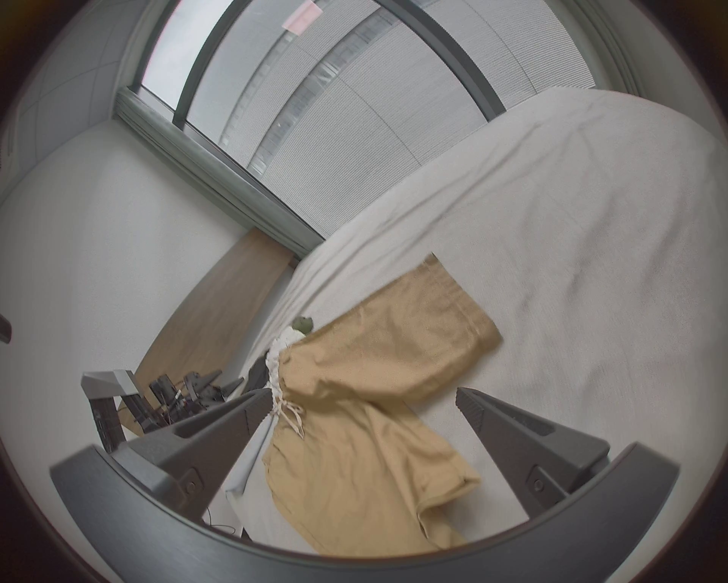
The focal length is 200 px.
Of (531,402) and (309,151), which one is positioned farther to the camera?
(309,151)

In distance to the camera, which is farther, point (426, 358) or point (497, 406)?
point (426, 358)

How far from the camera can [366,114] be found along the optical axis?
0.858 meters

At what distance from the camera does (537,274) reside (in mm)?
193

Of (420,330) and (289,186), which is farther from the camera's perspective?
(289,186)

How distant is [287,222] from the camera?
1292 millimetres

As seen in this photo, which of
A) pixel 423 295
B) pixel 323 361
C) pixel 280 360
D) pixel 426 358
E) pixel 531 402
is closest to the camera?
pixel 531 402

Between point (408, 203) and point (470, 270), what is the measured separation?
467 mm

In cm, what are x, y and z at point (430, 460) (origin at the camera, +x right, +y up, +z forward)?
(6.8, -17.0, 15.6)

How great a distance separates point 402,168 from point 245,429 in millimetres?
1279

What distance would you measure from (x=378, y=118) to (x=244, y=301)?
1.317 m

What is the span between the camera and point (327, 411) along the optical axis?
321 mm

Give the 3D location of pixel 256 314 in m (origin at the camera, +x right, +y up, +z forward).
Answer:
(-0.673, -0.138, 1.142)

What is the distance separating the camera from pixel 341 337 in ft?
1.439

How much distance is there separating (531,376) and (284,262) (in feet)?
4.969

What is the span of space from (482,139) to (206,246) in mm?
1631

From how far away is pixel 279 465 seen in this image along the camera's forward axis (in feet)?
0.964

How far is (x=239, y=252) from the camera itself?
1.192 m

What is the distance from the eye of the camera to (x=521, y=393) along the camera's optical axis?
140 mm

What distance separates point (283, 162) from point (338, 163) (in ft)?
1.289

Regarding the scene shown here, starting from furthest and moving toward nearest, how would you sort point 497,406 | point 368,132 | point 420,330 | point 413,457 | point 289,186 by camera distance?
point 289,186, point 368,132, point 420,330, point 413,457, point 497,406

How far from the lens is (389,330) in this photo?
0.323 metres

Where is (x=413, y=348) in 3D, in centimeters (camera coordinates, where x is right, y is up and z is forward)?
(7.0, -7.9, 26.5)
